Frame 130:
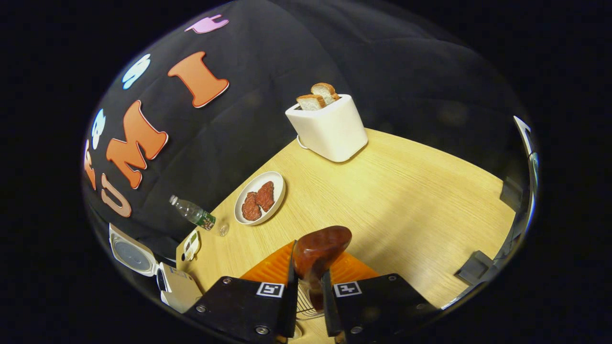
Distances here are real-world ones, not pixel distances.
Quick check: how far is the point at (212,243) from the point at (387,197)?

0.564 m

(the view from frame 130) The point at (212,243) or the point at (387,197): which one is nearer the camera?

the point at (387,197)

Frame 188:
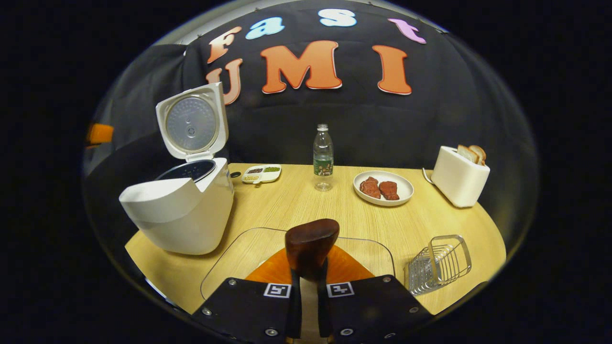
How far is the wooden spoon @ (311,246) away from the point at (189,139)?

0.479 m

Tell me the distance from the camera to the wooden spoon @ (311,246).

0.078 m

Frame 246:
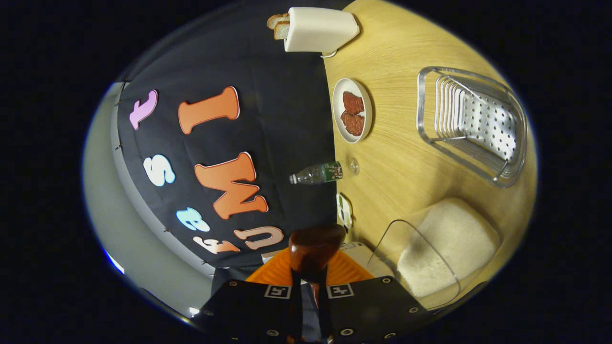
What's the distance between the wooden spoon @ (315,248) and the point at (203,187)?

0.774 m

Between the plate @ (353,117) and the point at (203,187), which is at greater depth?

the point at (203,187)

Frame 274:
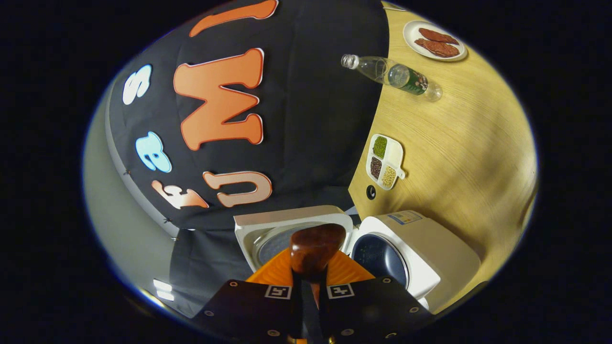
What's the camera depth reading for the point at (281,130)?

0.485 m

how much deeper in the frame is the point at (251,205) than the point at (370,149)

0.210 m

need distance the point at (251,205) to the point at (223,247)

0.387 m

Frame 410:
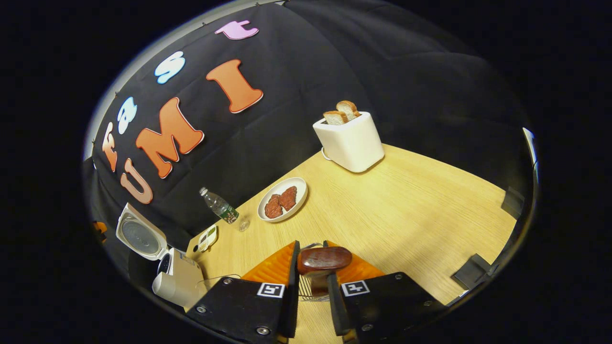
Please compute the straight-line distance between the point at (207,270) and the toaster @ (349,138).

0.698 m

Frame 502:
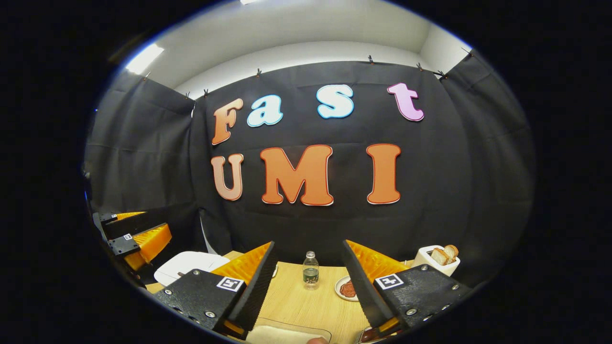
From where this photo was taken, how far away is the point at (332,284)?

0.475 m

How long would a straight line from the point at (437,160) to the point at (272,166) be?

0.853 m

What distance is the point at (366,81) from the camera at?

0.661 m

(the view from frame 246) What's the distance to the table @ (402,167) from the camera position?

0.267 m

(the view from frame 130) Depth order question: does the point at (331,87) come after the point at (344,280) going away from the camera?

yes

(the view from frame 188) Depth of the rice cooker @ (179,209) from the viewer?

0.169 m

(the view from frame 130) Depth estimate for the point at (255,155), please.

0.625 m

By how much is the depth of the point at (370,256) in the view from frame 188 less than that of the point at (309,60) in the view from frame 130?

0.282 m

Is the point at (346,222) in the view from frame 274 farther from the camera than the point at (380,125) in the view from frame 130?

no

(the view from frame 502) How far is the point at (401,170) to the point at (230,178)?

0.903 m

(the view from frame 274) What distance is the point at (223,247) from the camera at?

0.713 m

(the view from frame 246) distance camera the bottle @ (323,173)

0.443 m

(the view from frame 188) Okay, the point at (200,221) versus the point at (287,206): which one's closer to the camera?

the point at (200,221)

